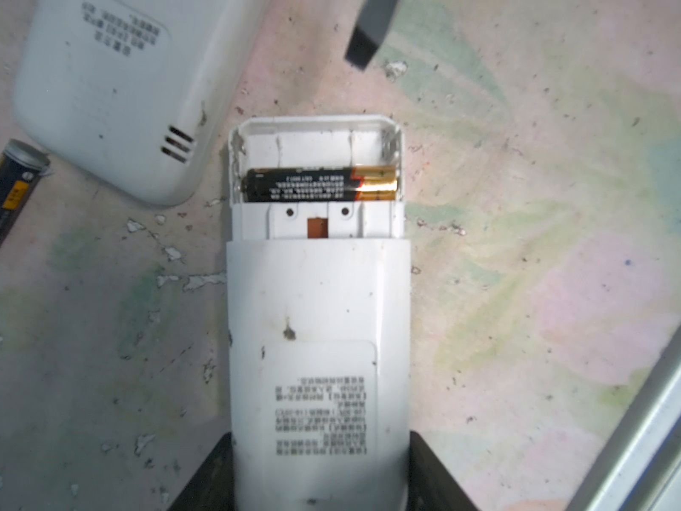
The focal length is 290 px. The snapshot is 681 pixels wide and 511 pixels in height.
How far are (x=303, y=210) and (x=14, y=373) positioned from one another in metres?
0.125

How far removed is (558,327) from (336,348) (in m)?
0.079

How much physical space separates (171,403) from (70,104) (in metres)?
0.095

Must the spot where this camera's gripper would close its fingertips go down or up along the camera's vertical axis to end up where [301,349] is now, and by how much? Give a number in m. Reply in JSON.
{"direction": "up", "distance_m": 0.033}

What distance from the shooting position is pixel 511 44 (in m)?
0.099

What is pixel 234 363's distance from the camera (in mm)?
79

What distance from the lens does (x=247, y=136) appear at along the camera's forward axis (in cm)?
8.9

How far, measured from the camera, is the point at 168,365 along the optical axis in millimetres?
98

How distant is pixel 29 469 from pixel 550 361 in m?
0.201

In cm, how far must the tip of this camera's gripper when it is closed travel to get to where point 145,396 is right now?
6.6

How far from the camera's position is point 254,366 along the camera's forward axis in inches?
3.03

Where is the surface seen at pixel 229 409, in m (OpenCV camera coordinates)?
(-0.041, 0.053, 0.099)

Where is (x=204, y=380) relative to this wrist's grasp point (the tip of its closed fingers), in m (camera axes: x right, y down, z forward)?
(-0.042, -0.016, 0.009)

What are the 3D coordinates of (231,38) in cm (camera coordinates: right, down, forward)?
(-3.1, -5.7, 8.4)

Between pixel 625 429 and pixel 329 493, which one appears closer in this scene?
pixel 329 493

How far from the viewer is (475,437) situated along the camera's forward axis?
0.103 metres

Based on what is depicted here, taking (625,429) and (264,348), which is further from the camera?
(625,429)

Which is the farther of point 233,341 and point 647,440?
point 647,440

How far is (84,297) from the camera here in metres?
0.096

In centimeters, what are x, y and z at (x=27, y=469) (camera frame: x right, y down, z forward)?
(-12.4, 7.9, 9.7)

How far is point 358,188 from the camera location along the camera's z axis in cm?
8.6

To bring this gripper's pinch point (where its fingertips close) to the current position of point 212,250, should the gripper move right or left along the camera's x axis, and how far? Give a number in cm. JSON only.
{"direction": "left", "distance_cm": 3.7}

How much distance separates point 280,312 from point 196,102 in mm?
61

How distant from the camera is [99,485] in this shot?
0.098 metres

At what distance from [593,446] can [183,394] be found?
5.88 inches
